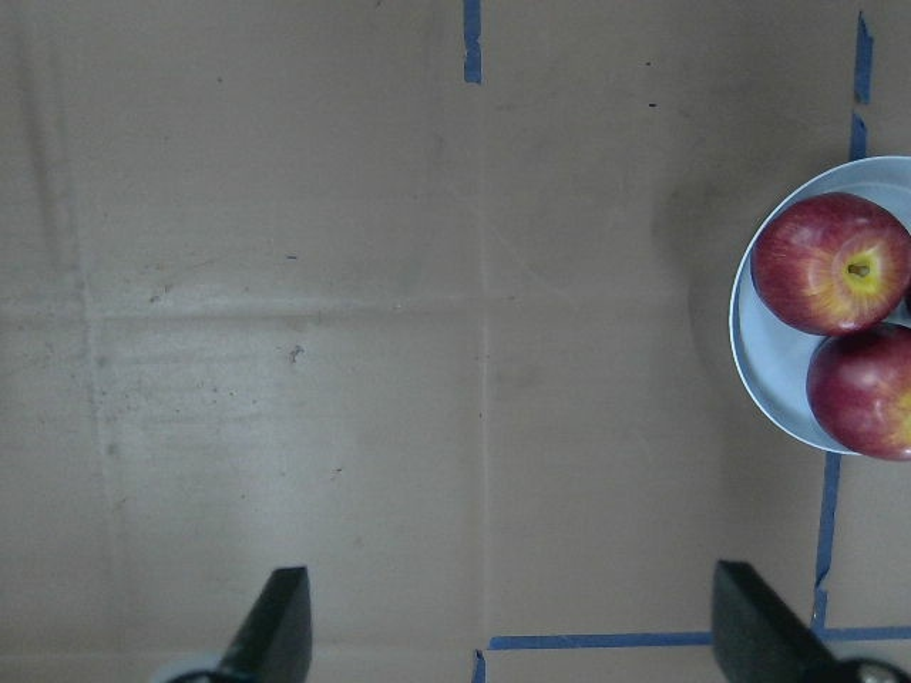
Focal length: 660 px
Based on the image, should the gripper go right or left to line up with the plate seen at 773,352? right
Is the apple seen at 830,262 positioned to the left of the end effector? no
